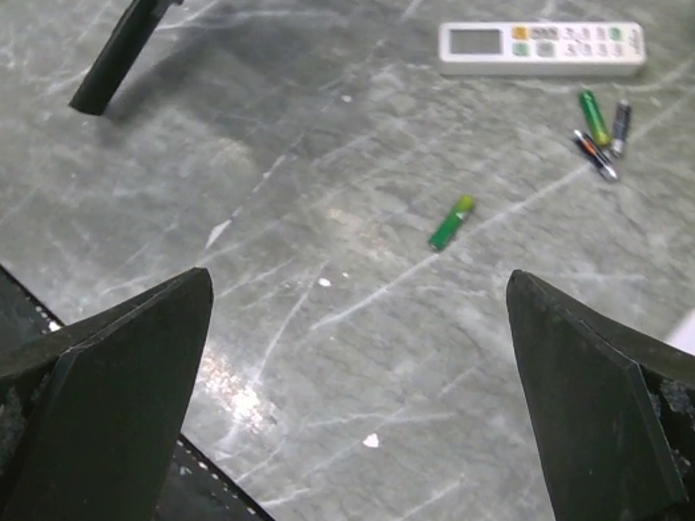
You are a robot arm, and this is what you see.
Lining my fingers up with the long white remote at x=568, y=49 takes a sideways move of 5.7 in to the right.
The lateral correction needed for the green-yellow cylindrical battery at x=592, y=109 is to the right.
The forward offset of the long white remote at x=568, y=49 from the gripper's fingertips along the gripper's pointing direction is 10.1 in.
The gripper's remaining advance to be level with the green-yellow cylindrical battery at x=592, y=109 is 8.7 in.
